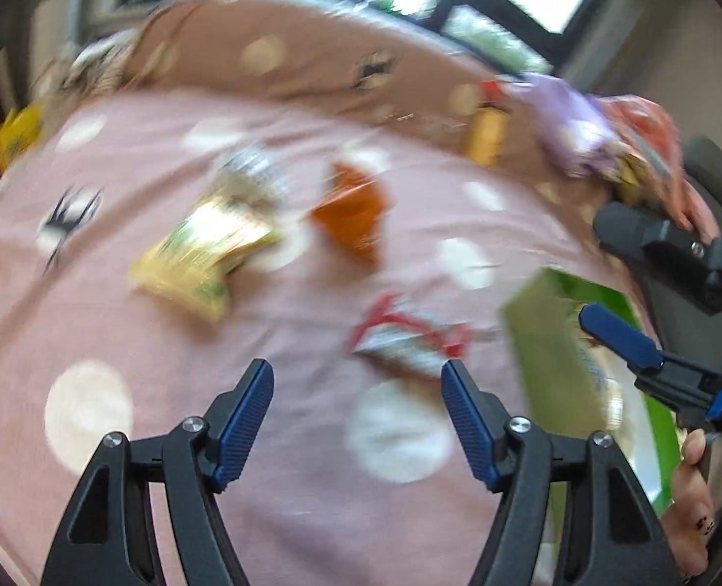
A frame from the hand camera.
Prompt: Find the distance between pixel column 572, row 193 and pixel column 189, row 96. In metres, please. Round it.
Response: 0.88

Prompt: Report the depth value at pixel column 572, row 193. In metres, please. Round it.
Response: 0.63

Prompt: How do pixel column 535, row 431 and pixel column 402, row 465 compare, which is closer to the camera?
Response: pixel column 535, row 431

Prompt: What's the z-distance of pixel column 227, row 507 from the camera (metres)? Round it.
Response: 0.12

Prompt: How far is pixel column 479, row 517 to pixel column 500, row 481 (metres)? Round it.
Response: 0.14

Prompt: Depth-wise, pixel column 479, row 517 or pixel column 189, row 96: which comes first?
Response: pixel column 479, row 517

